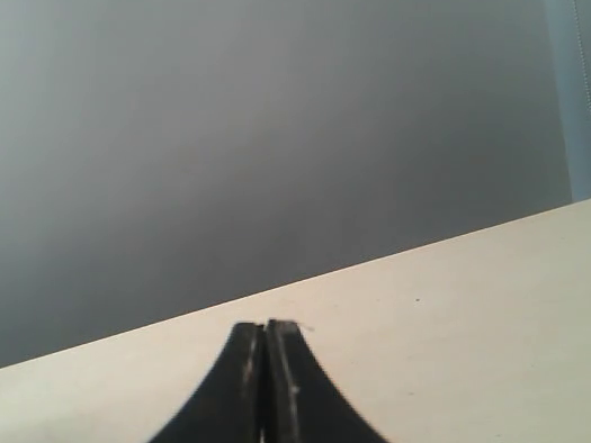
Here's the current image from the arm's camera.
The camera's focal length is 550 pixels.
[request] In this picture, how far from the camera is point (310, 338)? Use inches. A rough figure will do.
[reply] Along the camera's viewing axis, point (310, 338) is 22 inches out.
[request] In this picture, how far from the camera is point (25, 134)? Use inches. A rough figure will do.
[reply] Along the camera's viewing axis, point (25, 134) is 34 inches out.
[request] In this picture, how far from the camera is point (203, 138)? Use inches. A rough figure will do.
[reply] Along the camera's viewing axis, point (203, 138) is 35 inches out.
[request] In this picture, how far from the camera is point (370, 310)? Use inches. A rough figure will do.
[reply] Along the camera's viewing axis, point (370, 310) is 23 inches out.
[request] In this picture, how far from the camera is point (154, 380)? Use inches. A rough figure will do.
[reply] Along the camera's viewing axis, point (154, 380) is 22 inches out.
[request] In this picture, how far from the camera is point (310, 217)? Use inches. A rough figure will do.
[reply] Along the camera's viewing axis, point (310, 217) is 37 inches out.
